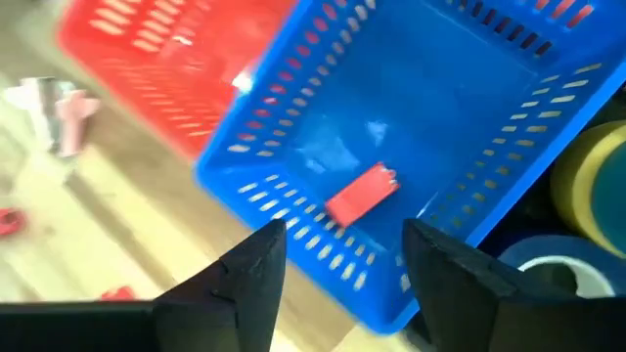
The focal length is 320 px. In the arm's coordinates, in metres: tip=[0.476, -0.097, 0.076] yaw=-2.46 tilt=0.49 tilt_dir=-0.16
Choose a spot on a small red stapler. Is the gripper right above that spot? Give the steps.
Small red stapler: at (361, 194)
Spot straight below the gripper: (381, 208)
Offset right in the picture ≈ -0.007 m
Offset up in the picture ≈ 0.009 m
Picture right, in the arm's axes = (cos(yaw), sin(yaw)) = (cos(-2.46), sin(-2.46)) = (-0.777, -0.630)
Picture up, in the arm's axes = (-sin(yaw), cos(yaw)) = (0.630, -0.777)
Move = offset right × picture right + offset up × picture up = -0.007 × (-0.777, -0.630) + 0.009 × (0.630, -0.777) = (0.011, -0.003) m
Goal = tip + move = (0.476, -0.097) + (0.011, -0.003) = (0.487, -0.100) m
Length of the move = √(0.011² + (-0.003)²) = 0.011 m
Lined up (within 0.02 m)? 0.011 < 0.02, so yes
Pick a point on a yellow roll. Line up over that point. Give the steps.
Yellow roll: at (594, 169)
Spot straight below the gripper: (381, 208)
Offset right in the picture ≈ 0.089 m
Offset up in the picture ≈ 0.021 m
Picture right, in the arm's axes = (cos(yaw), sin(yaw)) = (cos(-2.46), sin(-2.46)) = (-0.777, -0.630)
Picture up, in the arm's axes = (-sin(yaw), cos(yaw)) = (0.630, -0.777)
Move = offset right × picture right + offset up × picture up = 0.089 × (-0.777, -0.630) + 0.021 × (0.630, -0.777) = (-0.056, -0.072) m
Goal = tip + move = (0.476, -0.097) + (-0.056, -0.072) = (0.420, -0.169) m
Length of the move = √((-0.056)² + (-0.072)²) = 0.091 m
Lined up to begin with (within 0.02 m)? 0.091 ≥ 0.02, so no
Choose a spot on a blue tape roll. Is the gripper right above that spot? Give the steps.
Blue tape roll: at (553, 269)
Spot straight below the gripper: (381, 208)
Offset right in the picture ≈ 0.079 m
Offset up in the picture ≈ -0.024 m
Picture right, in the arm's axes = (cos(yaw), sin(yaw)) = (cos(-2.46), sin(-2.46)) = (-0.777, -0.630)
Picture up, in the arm's axes = (-sin(yaw), cos(yaw)) = (0.630, -0.777)
Move = offset right × picture right + offset up × picture up = 0.079 × (-0.777, -0.630) + (-0.024) × (0.630, -0.777) = (-0.077, -0.031) m
Goal = tip + move = (0.476, -0.097) + (-0.077, -0.031) = (0.399, -0.128) m
Length of the move = √((-0.077)² + (-0.031)²) = 0.083 m
Lined up (within 0.02 m)? 0.083 ≥ 0.02, so no
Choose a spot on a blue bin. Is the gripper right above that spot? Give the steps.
Blue bin: at (469, 108)
Spot straight below the gripper: (381, 208)
Offset right in the picture ≈ 0.044 m
Offset up in the picture ≈ 0.053 m
Picture right, in the arm's axes = (cos(yaw), sin(yaw)) = (cos(-2.46), sin(-2.46)) = (-0.777, -0.630)
Picture up, in the arm's axes = (-sin(yaw), cos(yaw)) = (0.630, -0.777)
Move = offset right × picture right + offset up × picture up = 0.044 × (-0.777, -0.630) + 0.053 × (0.630, -0.777) = (-0.001, -0.069) m
Goal = tip + move = (0.476, -0.097) + (-0.001, -0.069) = (0.475, -0.166) m
Length of the move = √((-0.001)² + (-0.069)²) = 0.069 m
Lined up (within 0.02 m)? 0.069 ≥ 0.02, so no
